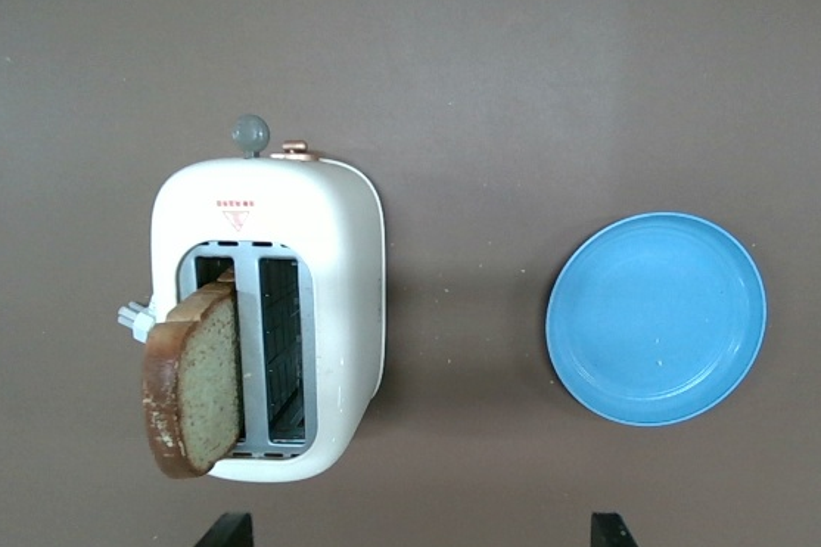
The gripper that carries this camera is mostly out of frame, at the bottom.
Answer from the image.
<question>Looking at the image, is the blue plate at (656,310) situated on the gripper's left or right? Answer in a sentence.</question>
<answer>The side of the gripper that the blue plate is on is the right.</answer>
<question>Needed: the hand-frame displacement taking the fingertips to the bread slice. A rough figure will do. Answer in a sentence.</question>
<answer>The move that takes the tool tip to the bread slice, in its own frame, is 6 in to the left, 1 in up and 6 in forward.</answer>
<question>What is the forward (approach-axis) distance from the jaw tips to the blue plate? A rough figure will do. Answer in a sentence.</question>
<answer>Counting only the direction the gripper points, the blue plate is ahead of the jaw tips by 14 in.</answer>
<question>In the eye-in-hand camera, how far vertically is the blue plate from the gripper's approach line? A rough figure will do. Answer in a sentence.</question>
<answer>On the wrist cam picture, the blue plate is away from where the fingers aim, vertically, by 1 in up.</answer>
